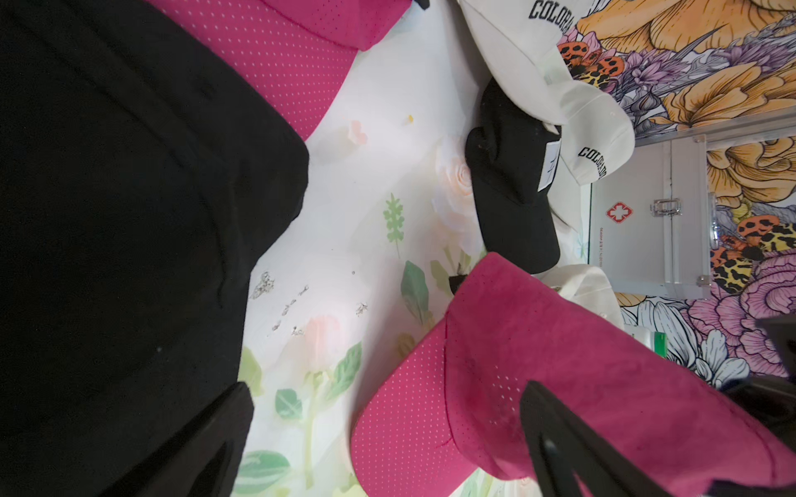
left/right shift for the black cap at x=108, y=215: 11 cm to the left.
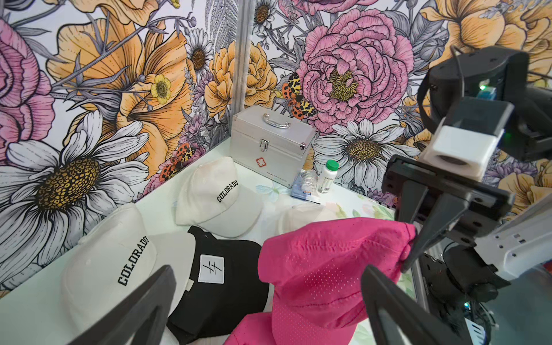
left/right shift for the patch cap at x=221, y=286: 9 cm to the left.
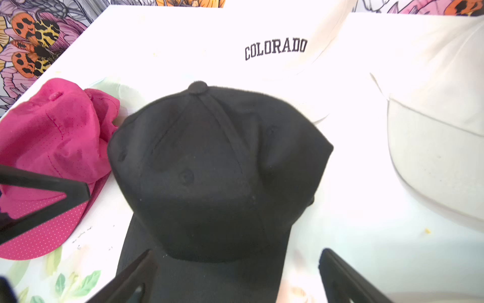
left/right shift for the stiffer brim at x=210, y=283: 3 cm to the left.
